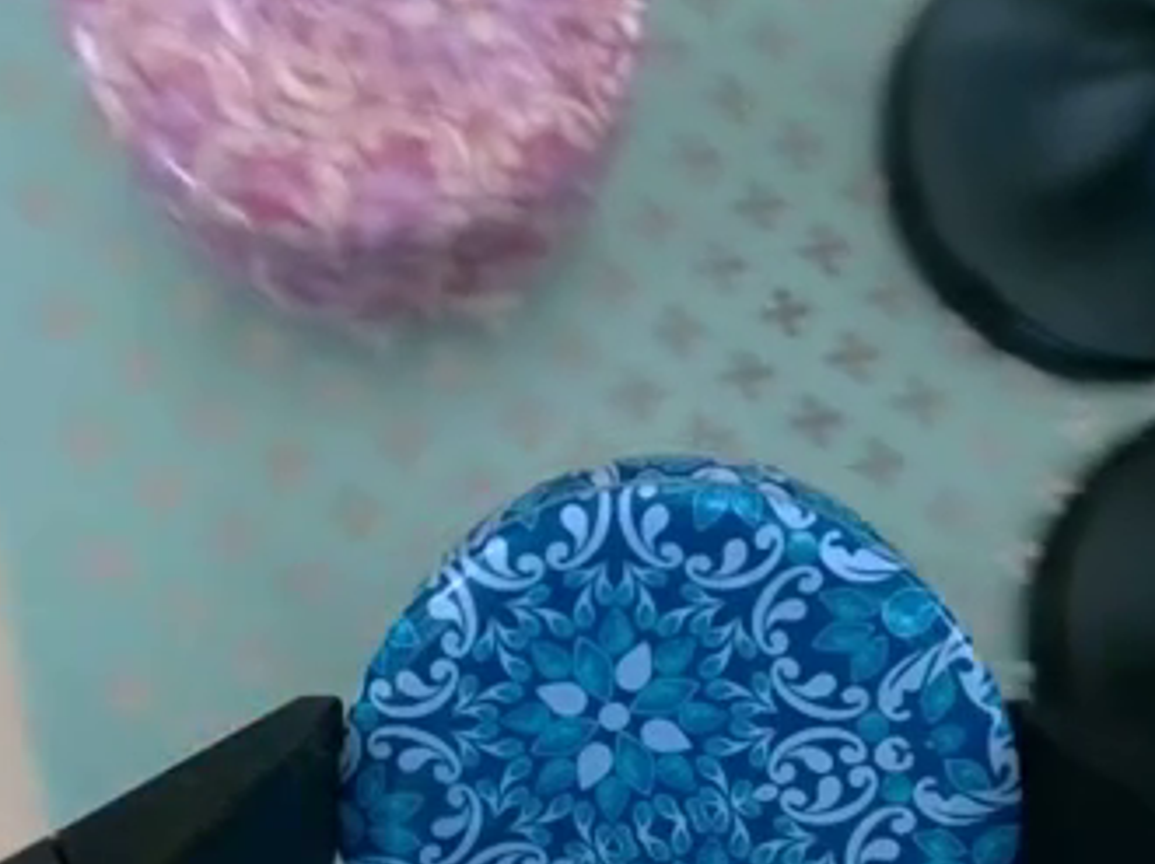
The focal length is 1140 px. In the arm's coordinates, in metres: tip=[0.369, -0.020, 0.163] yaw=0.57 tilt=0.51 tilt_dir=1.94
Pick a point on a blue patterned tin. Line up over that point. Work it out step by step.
Blue patterned tin: pixel (680, 785)
Spot straight below the gripper: (685, 748)
Gap right in the image ≈ -0.002 m
Gap up in the image ≈ -0.002 m
Image right, in the arm's axes = (cos(yaw), sin(yaw)) = (cos(0.57), sin(0.57)) = (0.842, 0.540)
Image up, in the arm's axes = (-sin(yaw), cos(yaw)) = (-0.540, 0.842)
Move = gap right · image right + gap up · image up = -0.002 · (0.842, 0.540) + (-0.002) · (-0.540, 0.842) = (-0.001, -0.003) m
Goal = tip + move = (0.369, -0.020) + (-0.001, -0.003) = (0.368, -0.023) m
Distance to move = √((-0.001)² + (-0.003)²) = 0.003 m
Lined up before moving (within 0.02 m)? 0.003 < 0.02, so yes
